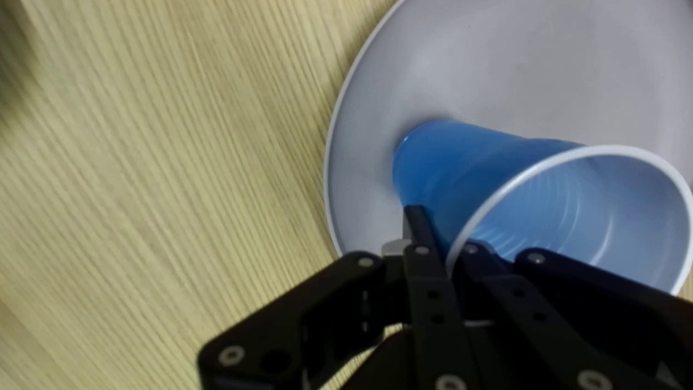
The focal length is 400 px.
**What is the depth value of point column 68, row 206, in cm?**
22 cm.

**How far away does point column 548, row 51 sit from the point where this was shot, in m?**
0.24 m.

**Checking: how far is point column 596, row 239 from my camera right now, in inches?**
7 in.

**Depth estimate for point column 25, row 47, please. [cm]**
19 cm.

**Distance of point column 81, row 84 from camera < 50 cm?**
Yes.

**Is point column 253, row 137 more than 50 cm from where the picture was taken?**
No.

